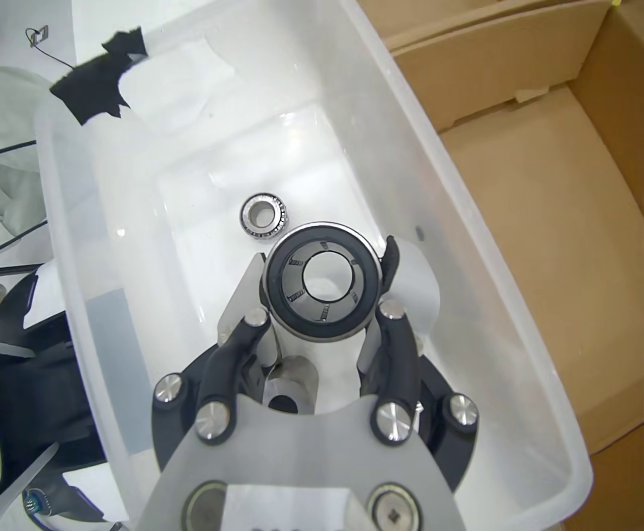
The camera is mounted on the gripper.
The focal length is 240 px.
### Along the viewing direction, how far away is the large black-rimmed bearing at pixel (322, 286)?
18.4 cm

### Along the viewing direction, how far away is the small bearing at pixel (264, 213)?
19.7 cm

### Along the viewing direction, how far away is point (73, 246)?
11.6 cm

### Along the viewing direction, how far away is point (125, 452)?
9.8 cm

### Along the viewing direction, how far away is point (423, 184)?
11.4 cm

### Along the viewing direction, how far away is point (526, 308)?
9.0 cm

